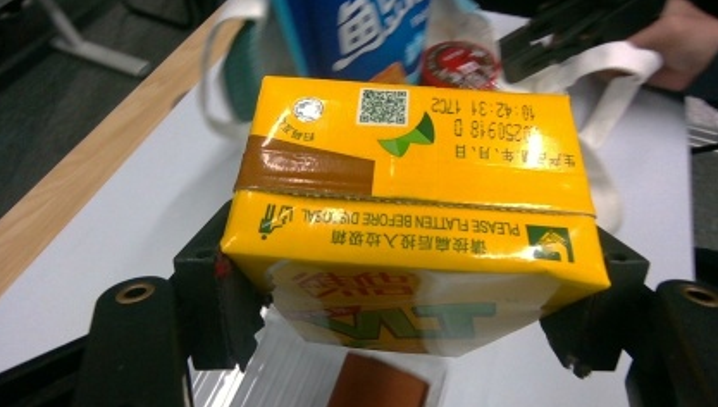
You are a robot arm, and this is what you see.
- In this image, is the point at x=262, y=352 over 400 mm away from the camera?
[a] No
[b] Yes
- [a]
- In this image, is the carton at x=405, y=195 over 140 mm away from the camera?
[a] Yes
[b] No
- [b]
- In this image, is the point at x=477, y=266 over 30 mm away from the camera?
[a] Yes
[b] No
- [a]
- In this image, is the point at x=228, y=380 over 160 mm away from the camera?
[a] No
[b] Yes
- [b]
- In this image, is the point at x=419, y=14 over 600 mm away from the camera?
[a] No
[b] Yes
- [a]
- In this image, is the point at x=341, y=99 over 45 mm away from the camera?
[a] Yes
[b] No
- [a]
- Find the real distance, not the image one, between the point at x=202, y=375 and the carton at x=405, y=195.
[a] 181 mm
[b] 90 mm
[c] 128 mm
[d] 258 mm
- [d]
- If you stretched a string from the point at x=262, y=352 straight to the point at x=228, y=380, how long would it be? No need to be exact.
- 29 mm
